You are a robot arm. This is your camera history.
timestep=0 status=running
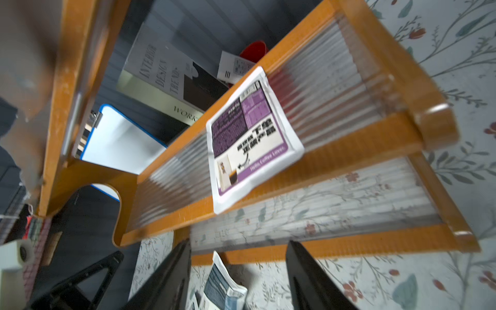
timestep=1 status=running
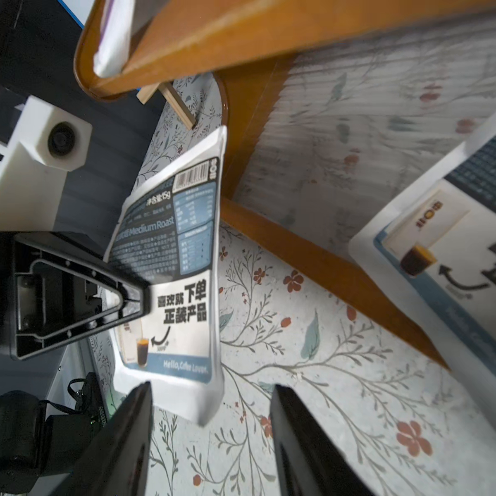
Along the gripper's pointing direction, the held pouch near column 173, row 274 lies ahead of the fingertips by 2 in.
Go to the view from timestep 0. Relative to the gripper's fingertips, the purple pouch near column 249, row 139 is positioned 0 in to the right, 1 in up and 4 in forward.
